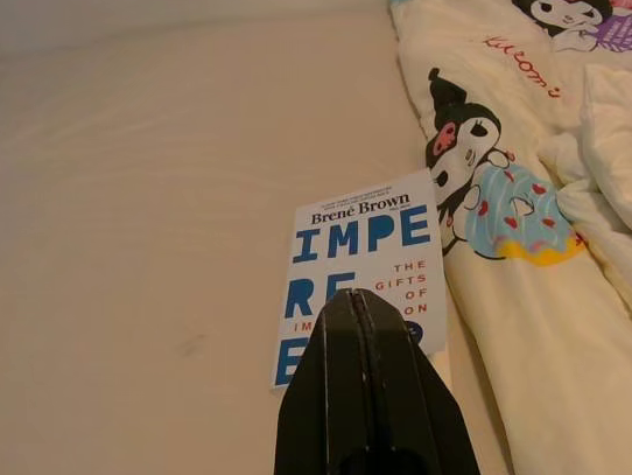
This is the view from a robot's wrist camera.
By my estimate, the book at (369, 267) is 41 cm from the camera.
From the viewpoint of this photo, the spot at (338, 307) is 10 cm away.
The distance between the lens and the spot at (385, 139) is 59 cm.
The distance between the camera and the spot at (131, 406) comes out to 39 cm.
